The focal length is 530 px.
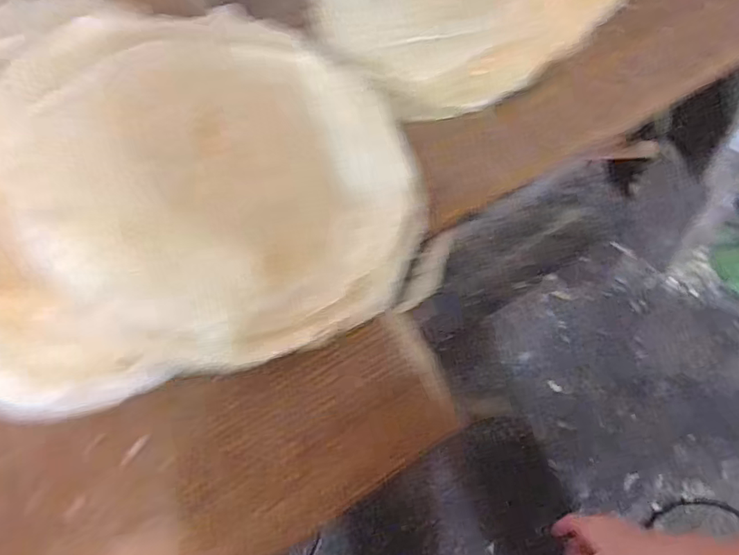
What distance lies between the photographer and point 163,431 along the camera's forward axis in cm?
55.5

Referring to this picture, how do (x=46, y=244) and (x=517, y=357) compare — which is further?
(x=517, y=357)

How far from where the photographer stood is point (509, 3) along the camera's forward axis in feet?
2.304

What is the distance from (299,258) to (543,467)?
964 millimetres

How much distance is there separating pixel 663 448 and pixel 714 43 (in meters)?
0.942

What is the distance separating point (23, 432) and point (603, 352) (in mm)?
1209

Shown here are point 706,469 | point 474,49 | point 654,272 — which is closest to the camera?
point 474,49

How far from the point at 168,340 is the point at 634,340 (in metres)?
1.181

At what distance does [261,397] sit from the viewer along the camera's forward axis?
21.86 inches

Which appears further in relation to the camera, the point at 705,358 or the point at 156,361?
the point at 705,358

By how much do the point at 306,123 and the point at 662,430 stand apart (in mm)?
1143

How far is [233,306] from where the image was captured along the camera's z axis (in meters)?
0.573

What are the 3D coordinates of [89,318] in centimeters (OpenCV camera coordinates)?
(-26.5, 4.0, 57.7)

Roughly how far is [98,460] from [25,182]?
11.47 inches

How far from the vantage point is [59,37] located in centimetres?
67.7

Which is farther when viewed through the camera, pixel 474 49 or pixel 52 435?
pixel 474 49

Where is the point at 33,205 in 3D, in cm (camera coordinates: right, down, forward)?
(-32.7, -7.3, 60.0)

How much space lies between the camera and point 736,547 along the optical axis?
1.233 feet

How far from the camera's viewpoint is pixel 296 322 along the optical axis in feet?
1.871

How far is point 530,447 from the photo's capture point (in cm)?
126.4

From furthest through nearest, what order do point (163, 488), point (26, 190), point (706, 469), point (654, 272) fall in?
point (654, 272)
point (706, 469)
point (26, 190)
point (163, 488)

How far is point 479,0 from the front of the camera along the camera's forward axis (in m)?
0.727

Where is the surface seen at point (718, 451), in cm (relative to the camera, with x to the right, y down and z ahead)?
(85.5, 42.6, 115.6)
